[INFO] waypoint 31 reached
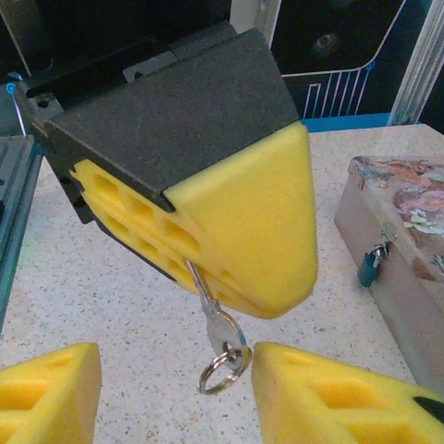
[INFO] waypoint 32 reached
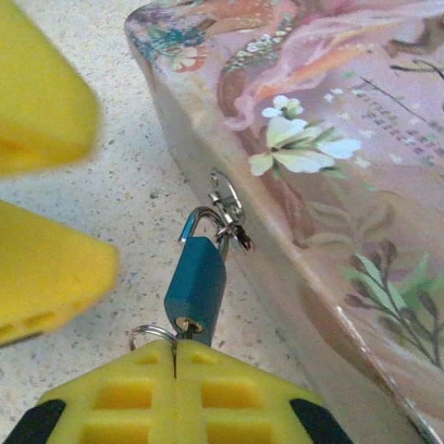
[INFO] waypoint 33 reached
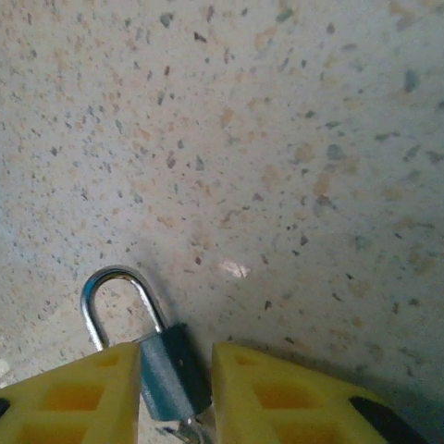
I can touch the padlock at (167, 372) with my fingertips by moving 0 centimeters to the left, 1 centimeter down and 1 centimeter forward.
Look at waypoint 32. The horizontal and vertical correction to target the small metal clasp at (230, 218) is 2 centimeters to the right and 2 centimeters up.
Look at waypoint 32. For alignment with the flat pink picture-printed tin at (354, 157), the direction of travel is right.
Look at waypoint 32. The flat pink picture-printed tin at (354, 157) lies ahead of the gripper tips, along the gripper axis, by 3 centimeters.
